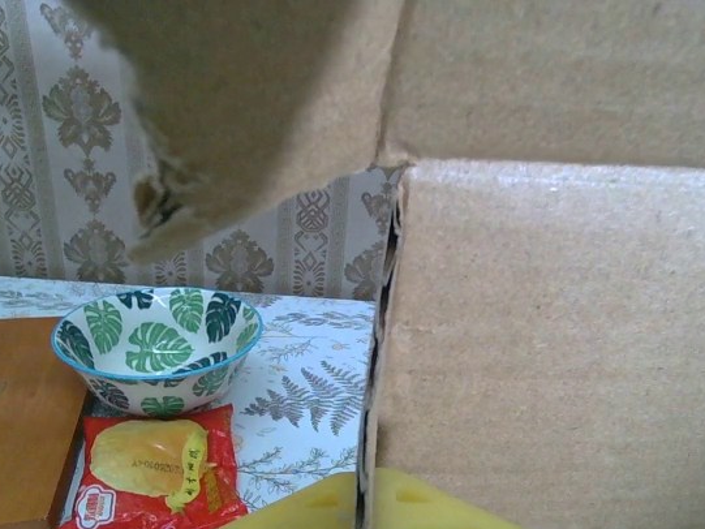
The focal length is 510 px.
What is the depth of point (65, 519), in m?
0.237
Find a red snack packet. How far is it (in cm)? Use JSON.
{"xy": [164, 491], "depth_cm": 24.5}
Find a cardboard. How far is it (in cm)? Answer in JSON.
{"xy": [570, 374], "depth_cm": 8.7}
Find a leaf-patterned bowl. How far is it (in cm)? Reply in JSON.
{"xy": [159, 352], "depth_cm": 36.0}
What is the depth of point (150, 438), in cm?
26.7
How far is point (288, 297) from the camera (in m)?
0.510
